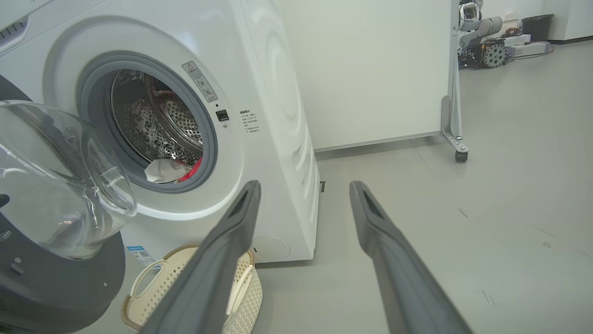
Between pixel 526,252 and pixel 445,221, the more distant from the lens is pixel 445,221.
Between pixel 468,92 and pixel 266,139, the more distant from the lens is pixel 468,92.
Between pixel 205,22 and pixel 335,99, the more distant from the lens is pixel 335,99.
